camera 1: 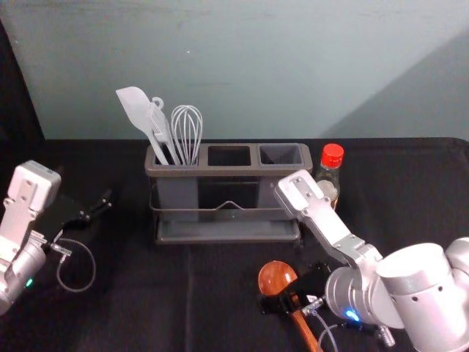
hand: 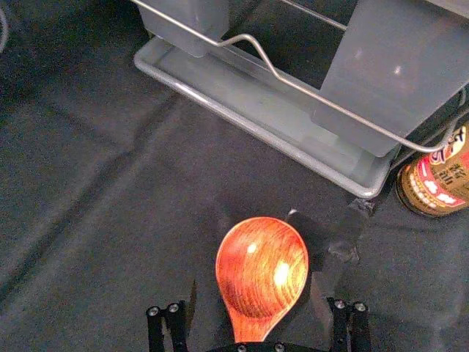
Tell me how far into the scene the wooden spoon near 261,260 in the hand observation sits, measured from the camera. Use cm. 19.9 centimetres
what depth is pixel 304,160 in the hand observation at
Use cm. 23.1 centimetres
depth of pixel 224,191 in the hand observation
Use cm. 23.8 centimetres
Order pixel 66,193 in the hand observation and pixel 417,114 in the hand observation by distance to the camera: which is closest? pixel 417,114 in the hand observation
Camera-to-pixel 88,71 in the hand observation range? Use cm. 27.2 centimetres
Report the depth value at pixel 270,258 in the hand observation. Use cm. 19.9 centimetres
